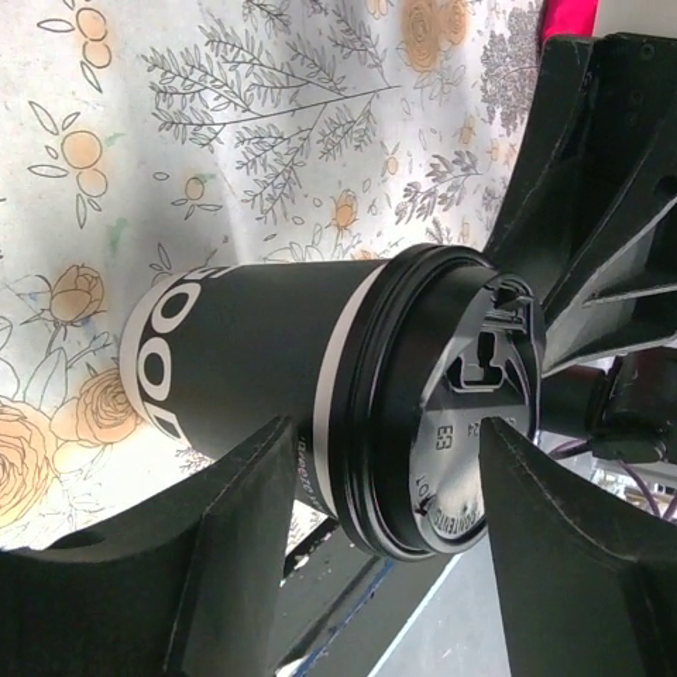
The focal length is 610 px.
How far ahead of your fingertips is the black paper cup, counting only the way the gripper faces?
0.3 inches ahead.
Is the black paper cup within 0.3 inches of the gripper's line of approach? True or false?
False
